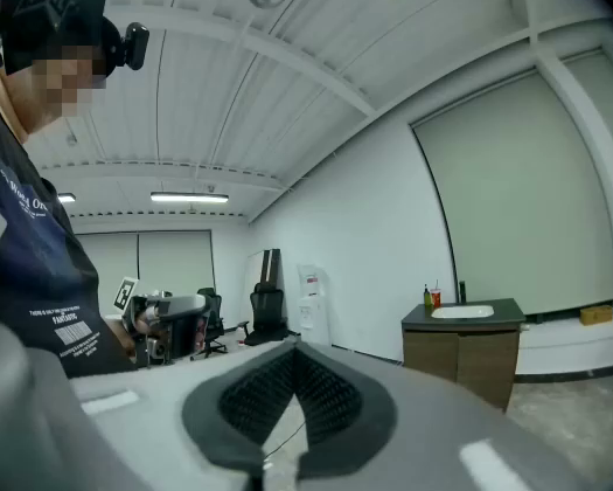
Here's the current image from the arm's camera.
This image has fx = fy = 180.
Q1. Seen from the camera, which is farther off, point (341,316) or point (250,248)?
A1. point (250,248)

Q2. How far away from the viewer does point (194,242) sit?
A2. about 353 cm

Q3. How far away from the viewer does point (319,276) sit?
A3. about 243 cm

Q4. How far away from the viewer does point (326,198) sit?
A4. about 233 cm

